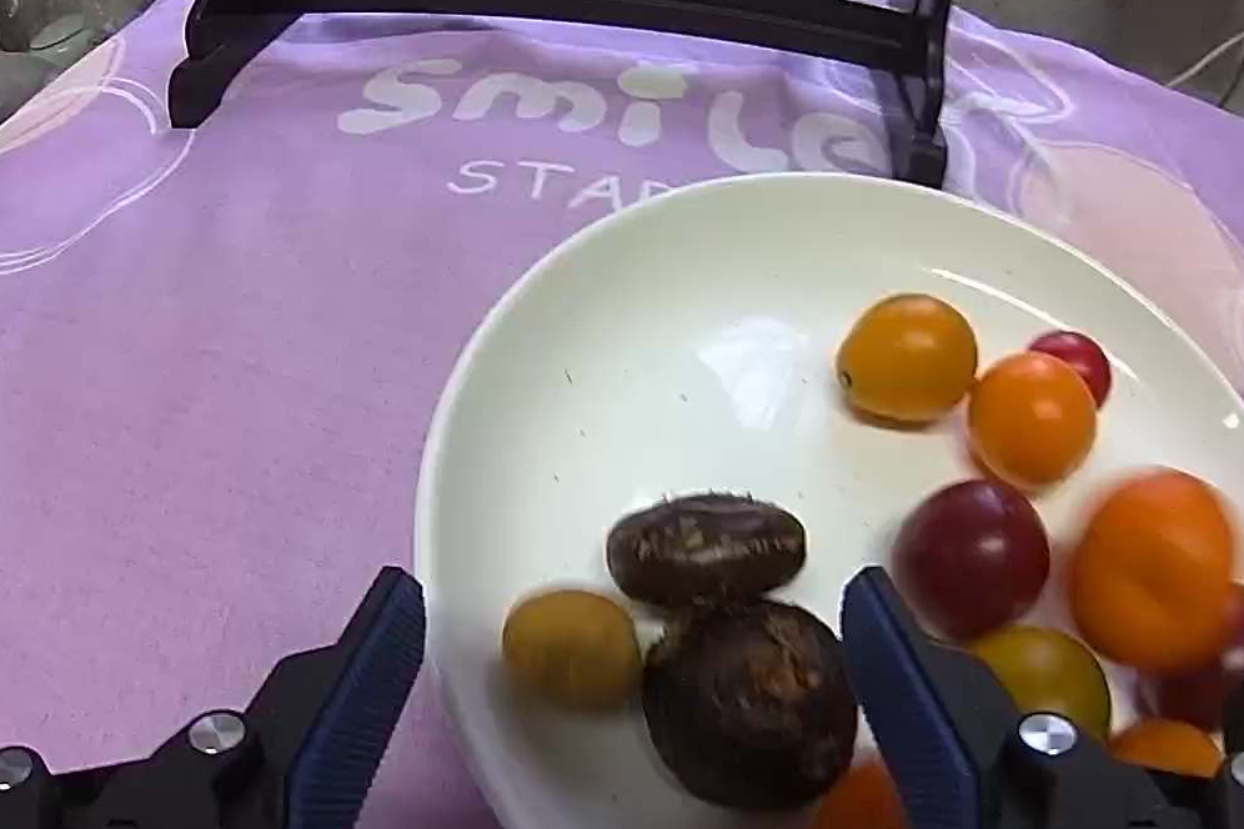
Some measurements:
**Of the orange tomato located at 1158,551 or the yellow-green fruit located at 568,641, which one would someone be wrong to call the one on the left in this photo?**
The orange tomato.

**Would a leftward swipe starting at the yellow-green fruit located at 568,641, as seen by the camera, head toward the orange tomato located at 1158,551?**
No.

